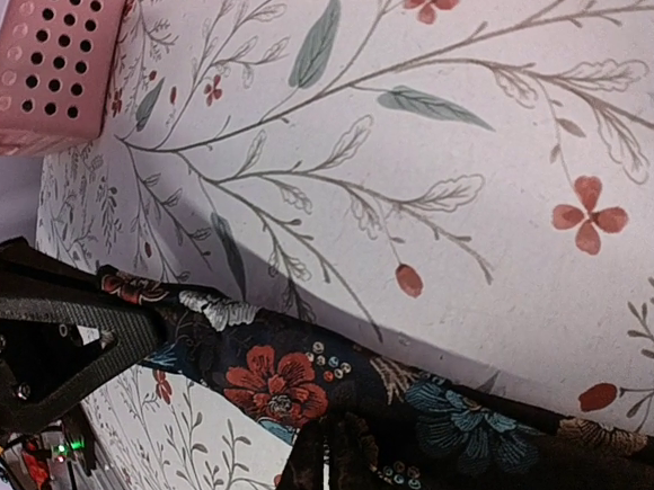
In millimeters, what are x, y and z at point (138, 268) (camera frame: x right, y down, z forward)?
(-93, 12, 174)

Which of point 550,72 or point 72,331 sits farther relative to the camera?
point 72,331

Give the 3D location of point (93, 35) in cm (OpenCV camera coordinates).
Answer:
(-15.0, -13.4, 19.0)

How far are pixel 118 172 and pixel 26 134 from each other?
0.233 ft

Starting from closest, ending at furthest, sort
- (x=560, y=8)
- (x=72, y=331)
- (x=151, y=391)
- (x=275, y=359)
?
(x=560, y=8) < (x=275, y=359) < (x=72, y=331) < (x=151, y=391)

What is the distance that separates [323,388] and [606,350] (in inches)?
2.58

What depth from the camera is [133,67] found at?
0.19m

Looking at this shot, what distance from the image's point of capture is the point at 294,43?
0.11 m

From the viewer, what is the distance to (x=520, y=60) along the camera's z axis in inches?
2.67

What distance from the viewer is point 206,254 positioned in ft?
0.44

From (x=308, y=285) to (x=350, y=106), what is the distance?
0.05 meters

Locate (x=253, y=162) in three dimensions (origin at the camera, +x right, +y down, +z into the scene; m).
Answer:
(-0.023, -0.026, 0.119)

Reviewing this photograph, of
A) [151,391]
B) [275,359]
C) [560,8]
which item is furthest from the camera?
[151,391]

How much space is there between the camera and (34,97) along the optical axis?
0.17 meters

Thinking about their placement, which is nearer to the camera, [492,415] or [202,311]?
[492,415]

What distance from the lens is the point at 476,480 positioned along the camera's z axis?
68mm

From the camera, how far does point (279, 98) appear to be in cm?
11.1

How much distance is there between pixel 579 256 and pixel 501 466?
4.5 centimetres

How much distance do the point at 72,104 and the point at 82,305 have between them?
15.9 cm

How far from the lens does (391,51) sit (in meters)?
0.09

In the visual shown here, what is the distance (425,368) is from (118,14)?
0.27 metres

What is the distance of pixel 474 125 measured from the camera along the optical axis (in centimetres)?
7.6

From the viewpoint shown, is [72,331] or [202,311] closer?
[202,311]
